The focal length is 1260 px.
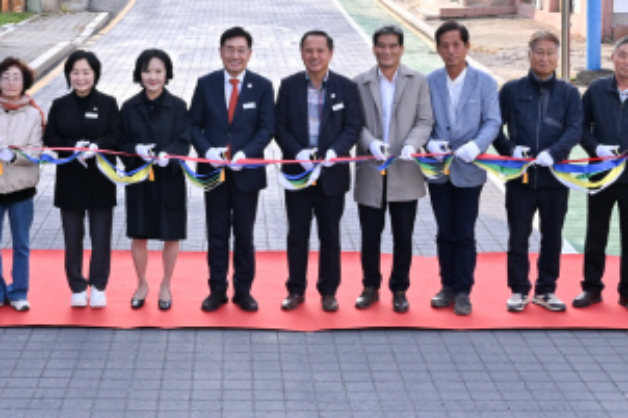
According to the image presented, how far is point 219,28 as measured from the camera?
28.5m

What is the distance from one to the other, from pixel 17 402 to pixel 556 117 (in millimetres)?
3945

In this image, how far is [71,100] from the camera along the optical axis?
823 cm

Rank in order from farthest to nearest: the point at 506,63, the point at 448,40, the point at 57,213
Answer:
the point at 506,63
the point at 57,213
the point at 448,40

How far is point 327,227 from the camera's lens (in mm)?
8380

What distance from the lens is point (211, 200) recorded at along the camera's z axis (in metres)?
8.39

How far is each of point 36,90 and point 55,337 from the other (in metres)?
11.6

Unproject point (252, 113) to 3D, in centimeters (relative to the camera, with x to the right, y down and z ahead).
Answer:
(-40, -63, 825)

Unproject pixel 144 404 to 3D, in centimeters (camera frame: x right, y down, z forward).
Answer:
(-92, 105, 682)

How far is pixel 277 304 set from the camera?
860 cm

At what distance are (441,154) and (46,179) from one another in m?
5.71

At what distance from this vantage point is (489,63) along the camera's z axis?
22.8 m

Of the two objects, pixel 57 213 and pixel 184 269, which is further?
pixel 57 213

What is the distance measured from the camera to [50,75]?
20.5 meters

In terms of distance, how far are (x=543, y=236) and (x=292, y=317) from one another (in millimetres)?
1778

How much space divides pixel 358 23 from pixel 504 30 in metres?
3.82

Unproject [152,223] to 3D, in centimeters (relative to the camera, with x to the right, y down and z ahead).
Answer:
(-106, 10, 821)

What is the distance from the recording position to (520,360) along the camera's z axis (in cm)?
767

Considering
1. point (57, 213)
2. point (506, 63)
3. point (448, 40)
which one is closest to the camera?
point (448, 40)

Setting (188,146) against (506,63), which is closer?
(188,146)

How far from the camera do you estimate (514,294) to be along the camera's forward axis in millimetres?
8588

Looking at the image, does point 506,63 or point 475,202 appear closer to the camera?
point 475,202

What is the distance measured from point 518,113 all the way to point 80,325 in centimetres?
320
